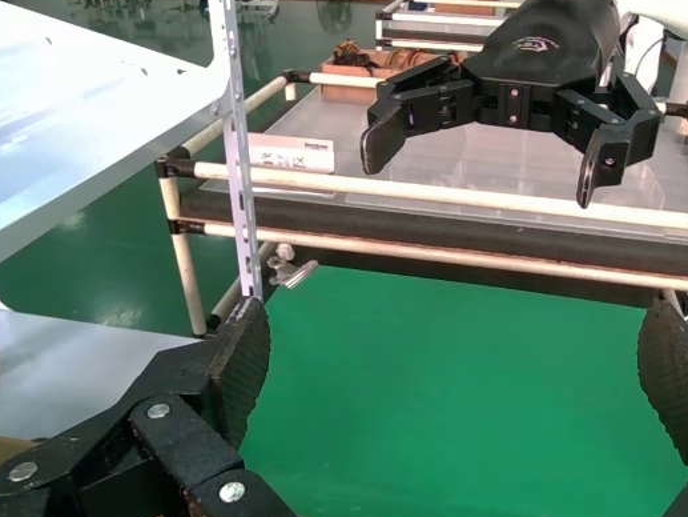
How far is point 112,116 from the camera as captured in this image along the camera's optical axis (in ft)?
1.94

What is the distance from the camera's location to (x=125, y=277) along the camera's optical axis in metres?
2.32

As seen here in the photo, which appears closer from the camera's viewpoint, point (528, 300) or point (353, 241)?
point (528, 300)

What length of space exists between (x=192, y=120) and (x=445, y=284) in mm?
388

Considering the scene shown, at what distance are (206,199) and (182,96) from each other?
45.8 centimetres

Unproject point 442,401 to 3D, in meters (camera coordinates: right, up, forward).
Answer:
(0.108, -0.156, 0.615)

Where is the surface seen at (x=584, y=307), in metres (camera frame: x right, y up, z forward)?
(0.326, -0.065, 0.746)

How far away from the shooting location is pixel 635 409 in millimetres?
587

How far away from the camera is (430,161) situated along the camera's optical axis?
116.6 centimetres

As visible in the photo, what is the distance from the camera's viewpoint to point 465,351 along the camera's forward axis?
682 millimetres

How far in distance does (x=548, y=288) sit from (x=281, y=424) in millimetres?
548

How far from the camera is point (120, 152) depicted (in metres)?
0.53

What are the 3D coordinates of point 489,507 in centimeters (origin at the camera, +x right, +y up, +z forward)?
(13.2, -22.6, 50.3)

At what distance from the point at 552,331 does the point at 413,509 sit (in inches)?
12.36

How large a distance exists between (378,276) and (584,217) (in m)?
0.40

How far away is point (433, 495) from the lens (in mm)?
519

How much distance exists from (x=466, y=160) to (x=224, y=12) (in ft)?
2.05

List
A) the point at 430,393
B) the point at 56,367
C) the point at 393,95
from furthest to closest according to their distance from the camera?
the point at 56,367 → the point at 430,393 → the point at 393,95

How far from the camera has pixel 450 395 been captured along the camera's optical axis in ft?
2.04

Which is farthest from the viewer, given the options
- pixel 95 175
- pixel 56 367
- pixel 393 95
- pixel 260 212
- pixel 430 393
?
pixel 260 212

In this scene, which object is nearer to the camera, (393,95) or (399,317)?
(393,95)

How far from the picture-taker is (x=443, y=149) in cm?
122.1

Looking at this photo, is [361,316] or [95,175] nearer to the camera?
[95,175]
